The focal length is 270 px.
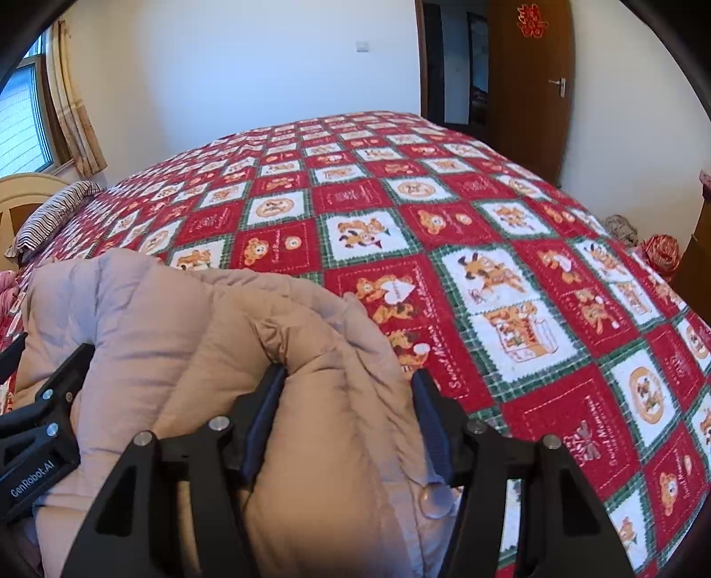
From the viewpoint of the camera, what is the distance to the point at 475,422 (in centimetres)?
7.1

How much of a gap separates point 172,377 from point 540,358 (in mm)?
211

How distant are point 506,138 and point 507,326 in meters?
2.548

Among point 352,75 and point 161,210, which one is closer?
point 161,210

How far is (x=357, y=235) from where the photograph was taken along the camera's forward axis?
27.5 cm

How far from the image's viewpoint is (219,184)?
0.450 meters

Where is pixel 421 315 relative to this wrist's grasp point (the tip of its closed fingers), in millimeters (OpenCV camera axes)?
(52, -27, 65)

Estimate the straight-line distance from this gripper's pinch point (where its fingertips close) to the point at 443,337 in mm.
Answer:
83

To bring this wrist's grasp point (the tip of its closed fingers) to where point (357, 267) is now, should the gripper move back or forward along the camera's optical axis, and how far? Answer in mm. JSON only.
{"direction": "forward", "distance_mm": 111}

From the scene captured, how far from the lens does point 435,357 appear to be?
16.9cm

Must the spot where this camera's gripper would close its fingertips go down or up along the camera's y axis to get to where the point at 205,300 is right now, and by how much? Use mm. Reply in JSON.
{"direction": "up", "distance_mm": 38}

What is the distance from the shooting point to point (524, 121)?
1.488m

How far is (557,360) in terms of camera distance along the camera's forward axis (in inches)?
5.85

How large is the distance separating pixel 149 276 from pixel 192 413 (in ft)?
0.218

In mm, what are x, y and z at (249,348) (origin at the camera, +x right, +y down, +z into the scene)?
(-39, 18, 104)

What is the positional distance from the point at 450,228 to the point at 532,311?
12.9cm

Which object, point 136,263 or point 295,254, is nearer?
point 136,263

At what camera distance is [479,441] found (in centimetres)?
6.3

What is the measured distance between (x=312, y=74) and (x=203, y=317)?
6.764 feet

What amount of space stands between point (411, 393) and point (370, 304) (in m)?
0.113

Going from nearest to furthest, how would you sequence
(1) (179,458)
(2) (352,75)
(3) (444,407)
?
1. (1) (179,458)
2. (3) (444,407)
3. (2) (352,75)

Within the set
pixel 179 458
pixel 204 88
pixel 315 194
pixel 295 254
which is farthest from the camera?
pixel 204 88

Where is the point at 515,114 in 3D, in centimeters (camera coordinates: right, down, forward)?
(140.6, -157.8, 154.2)

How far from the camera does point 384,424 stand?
0.087 metres

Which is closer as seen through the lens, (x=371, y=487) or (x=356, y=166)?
(x=371, y=487)

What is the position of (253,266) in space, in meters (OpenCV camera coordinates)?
(-0.093, -0.037, 0.258)

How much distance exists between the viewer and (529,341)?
0.164 meters
